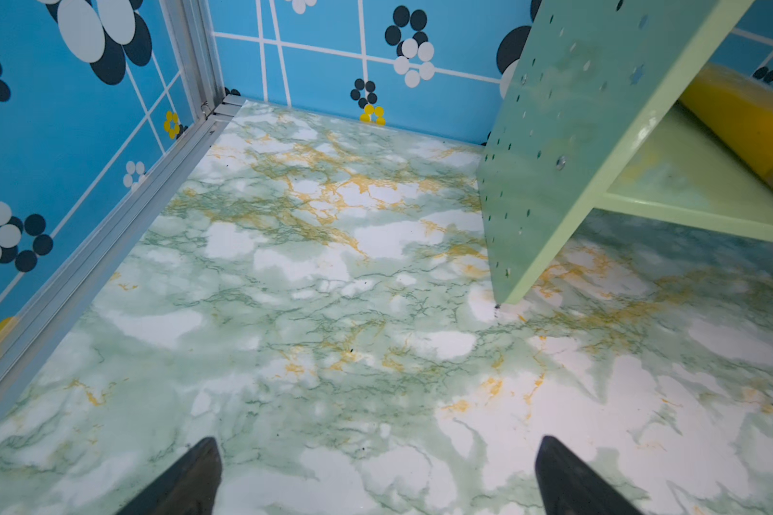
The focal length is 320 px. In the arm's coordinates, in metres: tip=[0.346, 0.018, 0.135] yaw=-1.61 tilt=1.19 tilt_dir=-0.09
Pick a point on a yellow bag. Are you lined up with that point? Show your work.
Yellow bag: pixel (754, 114)
Going straight down, the gripper lands at: (344, 513)
Gap right in the image: about 0.274 m
Gap up in the image: about 0.206 m
Image right, in the arm's axes = (cos(yaw), sin(yaw)) = (cos(-1.61), sin(-1.61)) = (-0.039, -0.999)
Image up, in the arm's axes = (-sin(yaw), cos(yaw)) = (0.999, -0.039)
Move = gap right * image right + gap up * image up = 0.274 * (-0.039, -0.999) + 0.206 * (0.999, -0.039) = (0.195, -0.282) m
Goal = tip + move = (0.346, 0.018) + (0.195, -0.282) = (0.541, -0.264) m
Distance to move = sqrt(0.195^2 + (-0.282)^2) = 0.343 m
Lined up (within 0.02 m)? 0.343 >= 0.02, so no
